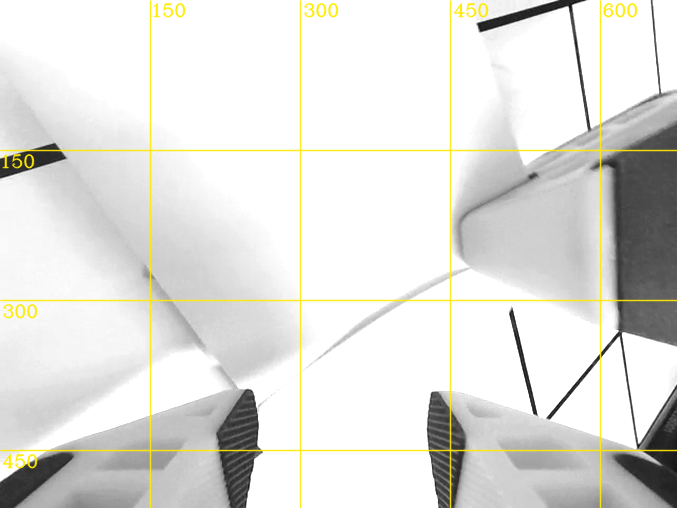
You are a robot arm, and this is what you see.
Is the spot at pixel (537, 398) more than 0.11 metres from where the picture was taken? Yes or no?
Yes

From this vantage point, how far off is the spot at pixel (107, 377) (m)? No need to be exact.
Approximately 0.11 metres

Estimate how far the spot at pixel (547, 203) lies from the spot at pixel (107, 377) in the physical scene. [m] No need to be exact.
Approximately 0.11 metres

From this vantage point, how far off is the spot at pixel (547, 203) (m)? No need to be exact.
Approximately 0.09 metres

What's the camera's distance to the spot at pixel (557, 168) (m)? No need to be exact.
Approximately 0.10 metres

